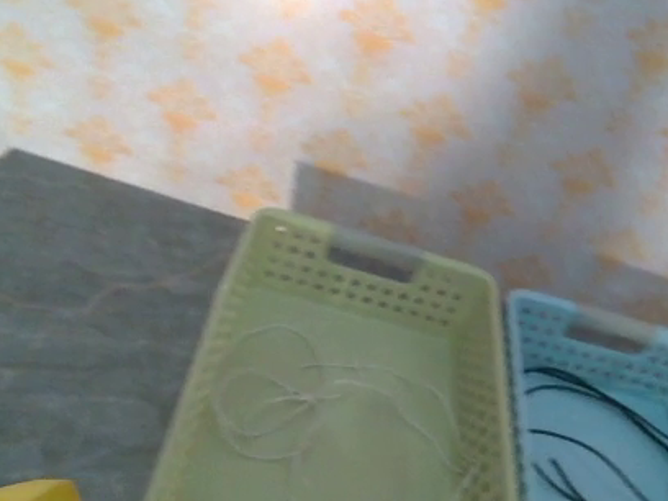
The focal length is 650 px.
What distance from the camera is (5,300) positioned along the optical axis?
50.1 centimetres

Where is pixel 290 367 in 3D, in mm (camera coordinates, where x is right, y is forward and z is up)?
(-34, 514, -93)

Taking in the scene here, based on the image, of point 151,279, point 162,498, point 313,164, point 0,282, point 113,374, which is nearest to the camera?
point 162,498

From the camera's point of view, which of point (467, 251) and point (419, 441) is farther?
point (467, 251)

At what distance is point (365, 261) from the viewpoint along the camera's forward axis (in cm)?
54.5

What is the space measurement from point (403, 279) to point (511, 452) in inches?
7.43

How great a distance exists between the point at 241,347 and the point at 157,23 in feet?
0.893

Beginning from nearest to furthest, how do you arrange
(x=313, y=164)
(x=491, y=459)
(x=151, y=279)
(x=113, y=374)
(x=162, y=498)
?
(x=162, y=498)
(x=491, y=459)
(x=113, y=374)
(x=151, y=279)
(x=313, y=164)

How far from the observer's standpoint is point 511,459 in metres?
0.403

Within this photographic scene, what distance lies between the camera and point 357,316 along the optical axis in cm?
57.7

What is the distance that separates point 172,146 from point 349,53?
191 mm

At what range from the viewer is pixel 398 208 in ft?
2.016

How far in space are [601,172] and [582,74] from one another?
0.315ft

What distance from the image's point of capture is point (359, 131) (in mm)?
573

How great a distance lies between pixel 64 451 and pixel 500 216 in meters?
0.410

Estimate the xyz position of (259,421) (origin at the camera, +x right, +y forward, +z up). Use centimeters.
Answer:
(-5.3, 46.9, -12.4)

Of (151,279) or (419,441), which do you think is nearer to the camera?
(419,441)

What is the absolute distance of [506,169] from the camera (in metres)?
0.572

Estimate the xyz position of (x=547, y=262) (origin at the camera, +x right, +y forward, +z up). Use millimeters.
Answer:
(213, 627, -12)

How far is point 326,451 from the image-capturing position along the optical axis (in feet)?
1.529

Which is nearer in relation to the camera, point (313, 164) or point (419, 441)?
point (419, 441)

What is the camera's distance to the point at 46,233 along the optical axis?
1.846 ft

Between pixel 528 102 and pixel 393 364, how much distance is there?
24.8 centimetres
